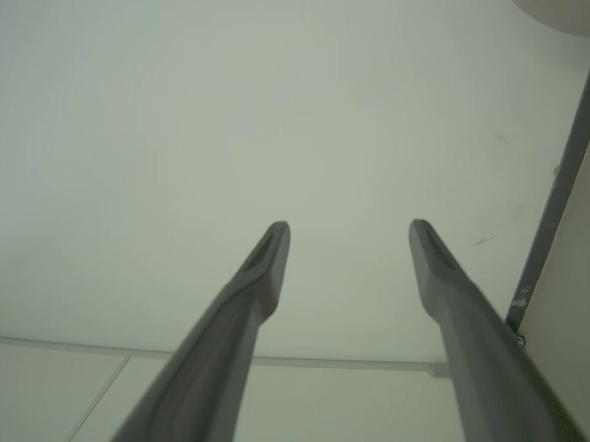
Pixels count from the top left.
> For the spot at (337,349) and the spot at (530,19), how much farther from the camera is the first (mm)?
It's 466 mm farther away.
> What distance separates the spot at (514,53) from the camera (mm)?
546 mm from the camera.
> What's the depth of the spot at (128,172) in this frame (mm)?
764 mm from the camera.
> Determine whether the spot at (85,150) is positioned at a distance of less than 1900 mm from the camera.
yep
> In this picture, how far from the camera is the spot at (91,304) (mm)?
The spot at (91,304) sits about 1002 mm away.
